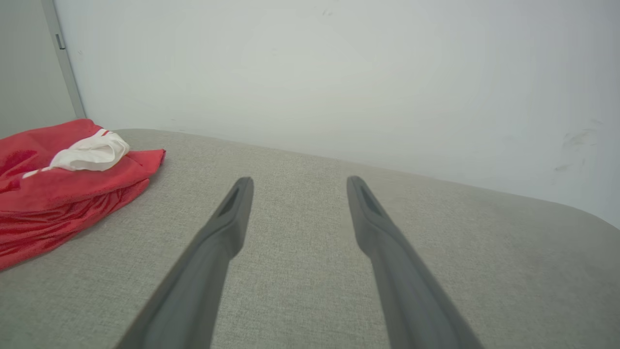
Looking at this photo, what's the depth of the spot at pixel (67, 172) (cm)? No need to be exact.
22 cm
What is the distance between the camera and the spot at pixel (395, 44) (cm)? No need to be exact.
53 cm
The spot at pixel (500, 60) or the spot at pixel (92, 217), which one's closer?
the spot at pixel (92, 217)
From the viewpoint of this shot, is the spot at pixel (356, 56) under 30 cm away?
nope
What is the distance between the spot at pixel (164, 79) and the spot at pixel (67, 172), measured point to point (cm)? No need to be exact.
48 cm
